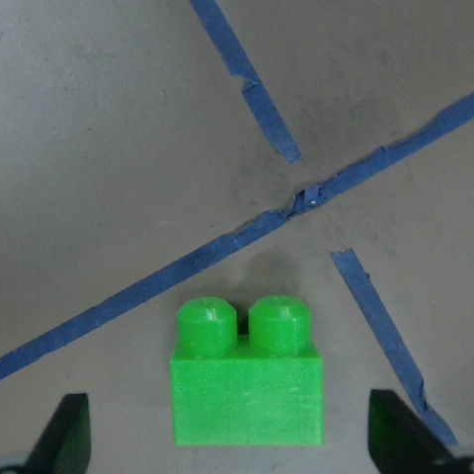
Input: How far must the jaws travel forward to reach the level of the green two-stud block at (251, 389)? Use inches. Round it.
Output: About 1in
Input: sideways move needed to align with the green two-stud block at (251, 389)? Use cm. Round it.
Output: Right by 1cm
